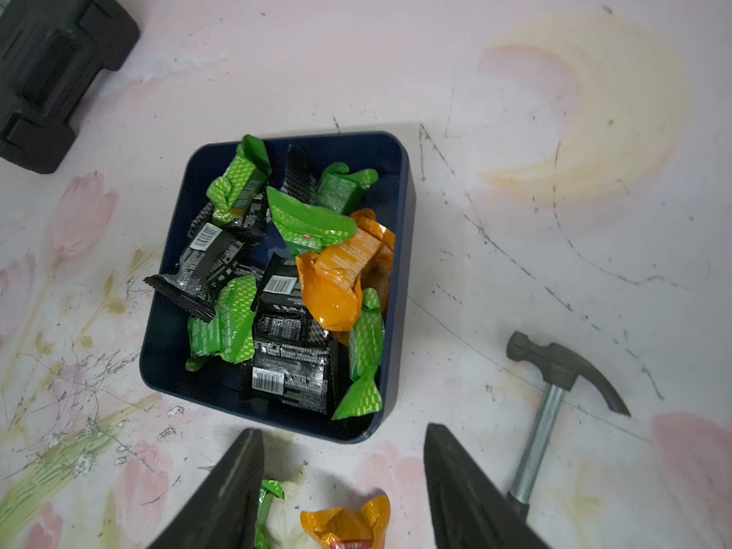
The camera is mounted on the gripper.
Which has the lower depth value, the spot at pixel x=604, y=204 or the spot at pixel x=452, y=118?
The closer one is the spot at pixel x=604, y=204.
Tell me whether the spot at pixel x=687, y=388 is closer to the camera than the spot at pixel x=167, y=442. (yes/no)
yes
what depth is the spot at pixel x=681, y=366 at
19.6 centimetres.
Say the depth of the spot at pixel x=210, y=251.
About 23.6 centimetres from the camera.
